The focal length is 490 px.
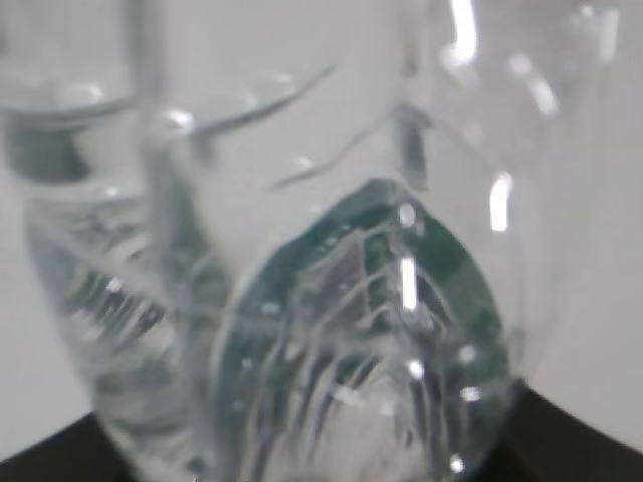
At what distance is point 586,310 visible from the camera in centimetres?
34.6

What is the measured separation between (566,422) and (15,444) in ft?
1.326

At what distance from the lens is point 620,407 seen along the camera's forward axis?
32.4 centimetres

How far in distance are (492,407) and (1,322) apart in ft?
1.170

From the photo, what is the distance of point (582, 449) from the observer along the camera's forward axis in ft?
0.213

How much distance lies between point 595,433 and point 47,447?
0.075 metres

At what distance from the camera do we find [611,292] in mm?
344

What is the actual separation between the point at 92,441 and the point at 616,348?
35.5 cm

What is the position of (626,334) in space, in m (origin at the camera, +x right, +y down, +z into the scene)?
(0.204, 0.076, 0.334)

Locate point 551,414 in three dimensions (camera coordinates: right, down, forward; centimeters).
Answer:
(3.4, 2.9, 7.5)

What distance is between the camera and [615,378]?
0.330 meters

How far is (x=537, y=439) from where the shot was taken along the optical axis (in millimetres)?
68

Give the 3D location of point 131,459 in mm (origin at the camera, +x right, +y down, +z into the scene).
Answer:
(-24, 30, 63)

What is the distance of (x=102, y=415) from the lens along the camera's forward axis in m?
0.076

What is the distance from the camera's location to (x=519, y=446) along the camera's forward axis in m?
0.066

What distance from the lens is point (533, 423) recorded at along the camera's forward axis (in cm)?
7.2

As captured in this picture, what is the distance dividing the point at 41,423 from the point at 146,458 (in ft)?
1.245
